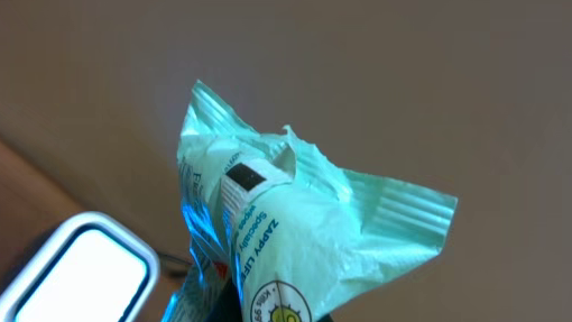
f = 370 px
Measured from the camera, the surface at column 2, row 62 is 26 centimeters away.
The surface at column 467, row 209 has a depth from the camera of 27 centimeters.
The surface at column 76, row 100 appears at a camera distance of 27 centimeters.
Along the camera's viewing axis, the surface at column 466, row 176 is 26 centimeters out.
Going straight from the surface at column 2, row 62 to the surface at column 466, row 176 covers 34 centimeters.
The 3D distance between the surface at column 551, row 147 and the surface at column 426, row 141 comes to 8 centimeters.
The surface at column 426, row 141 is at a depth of 24 centimeters.
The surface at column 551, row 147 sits 24 centimeters from the camera.
